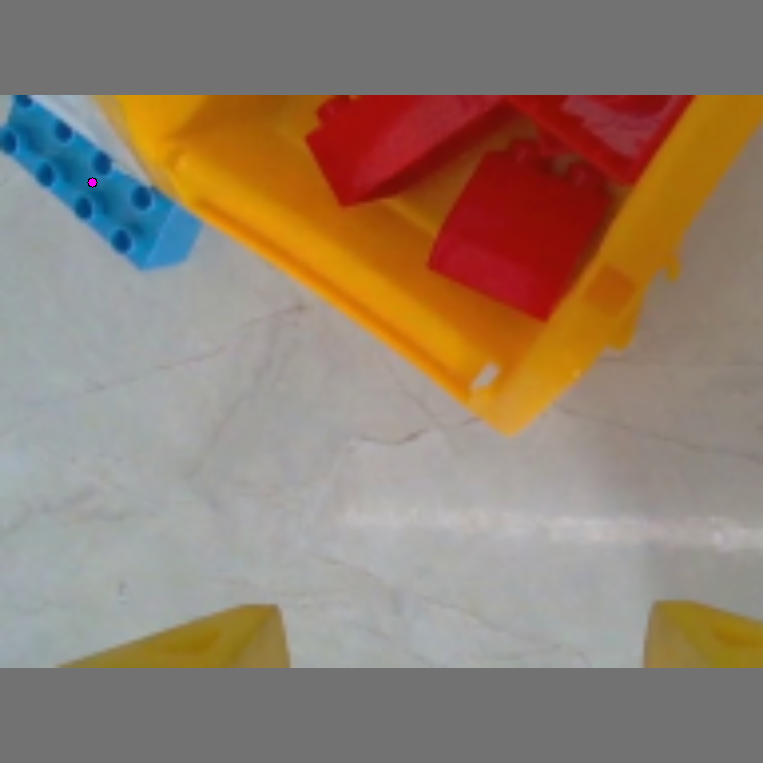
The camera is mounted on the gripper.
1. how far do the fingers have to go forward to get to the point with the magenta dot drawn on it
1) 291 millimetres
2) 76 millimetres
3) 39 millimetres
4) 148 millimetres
4
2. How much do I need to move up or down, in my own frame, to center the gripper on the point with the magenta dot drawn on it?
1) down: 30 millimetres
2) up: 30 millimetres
2
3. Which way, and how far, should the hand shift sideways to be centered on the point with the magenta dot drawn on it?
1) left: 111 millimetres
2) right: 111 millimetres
1
